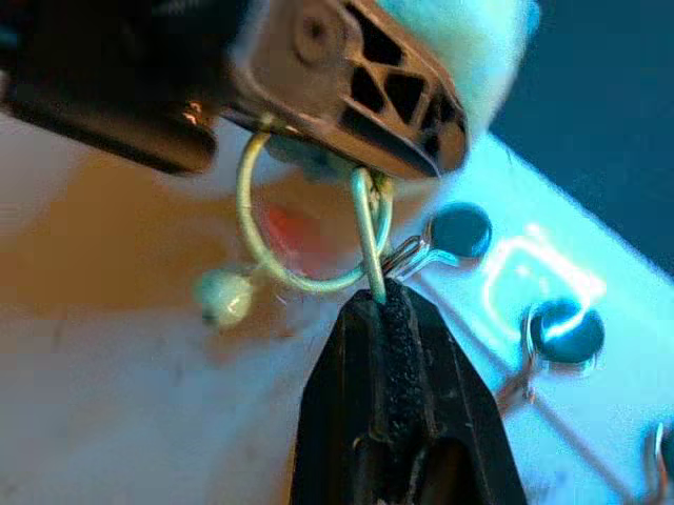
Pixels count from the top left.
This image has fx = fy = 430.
- At what distance from the camera does the spot at (277, 47) appear?
Options: 6.1cm | 3.1cm
- 6.1cm
- Which is nearer to us in this shot, the spot at (434, 265) or the spot at (363, 295)?
Options: the spot at (434, 265) | the spot at (363, 295)
- the spot at (363, 295)
- Distance of the spot at (365, 139) from the lens?
Options: 15.4cm | 7.7cm | 30.6cm | 61.1cm
- 7.7cm
- Could you estimate how far the spot at (603, 366) is from the camera?
Options: 26.3cm | 12.0cm | 5.5cm
- 12.0cm
- So how far is the spot at (363, 295) from the spot at (365, 139)?
Options: 5.0cm | 3.4cm
- 3.4cm
- Guess how far the spot at (347, 356) is from the lens.
Options: 7.5cm | 14.0cm
- 7.5cm
- In this photo, does the spot at (223, 357) lie less than 20cm from the point the shot was taken from?
Options: Yes | No
- Yes
- Checking: how far is the spot at (347, 356) from the spot at (603, 366)?
Options: 4.4cm | 8.8cm
- 8.8cm
